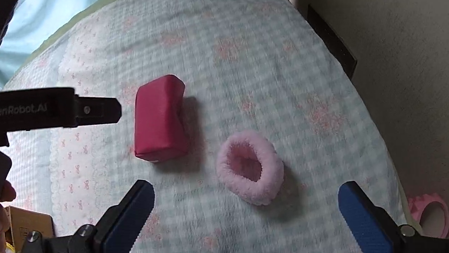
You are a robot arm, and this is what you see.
Moving from the pink pouch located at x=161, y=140 to the pink fluffy scrunchie, does the horizontal pixel coordinate increase? -> yes
From the camera, which is not to the right of the other, the pink fluffy scrunchie or the pink pouch? -> the pink pouch
